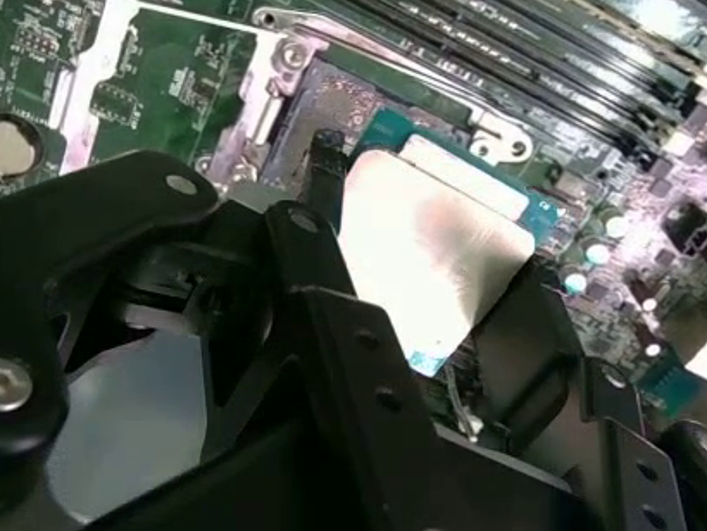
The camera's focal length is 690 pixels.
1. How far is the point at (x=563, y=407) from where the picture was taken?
Approximately 0.115 m.
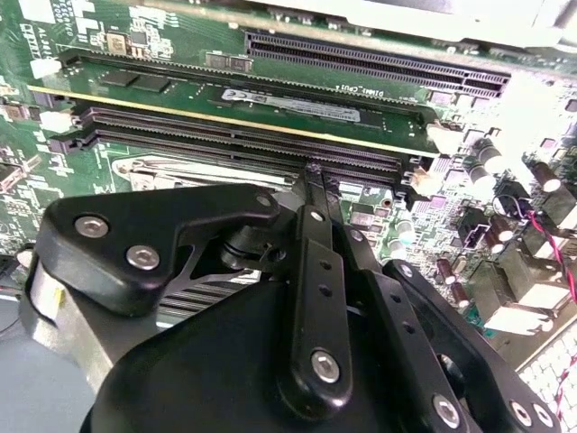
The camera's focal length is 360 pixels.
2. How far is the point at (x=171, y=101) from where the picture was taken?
Approximately 0.116 m.
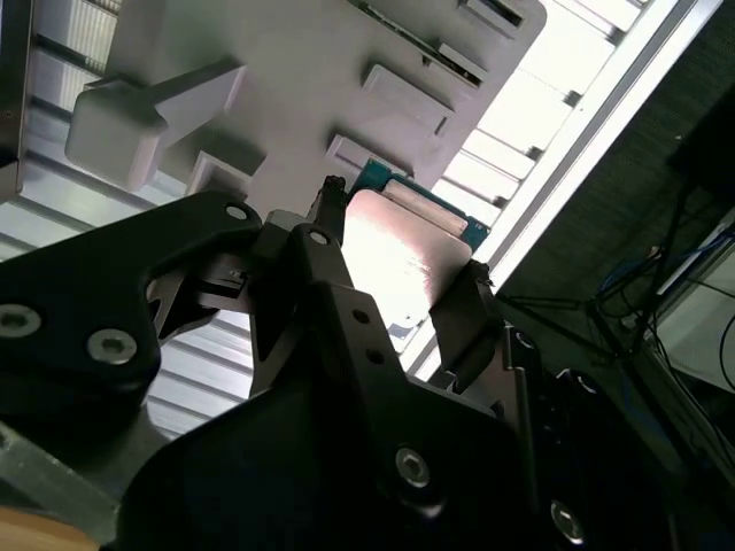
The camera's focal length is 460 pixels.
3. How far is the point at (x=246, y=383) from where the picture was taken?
Approximately 0.424 m.
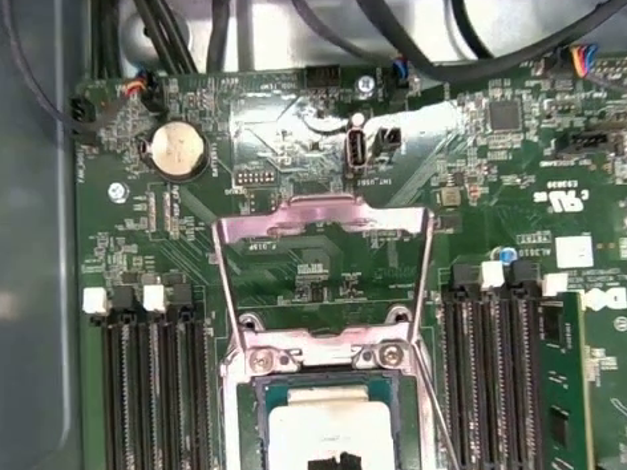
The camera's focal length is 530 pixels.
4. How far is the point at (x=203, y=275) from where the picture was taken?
Approximately 0.194 m.
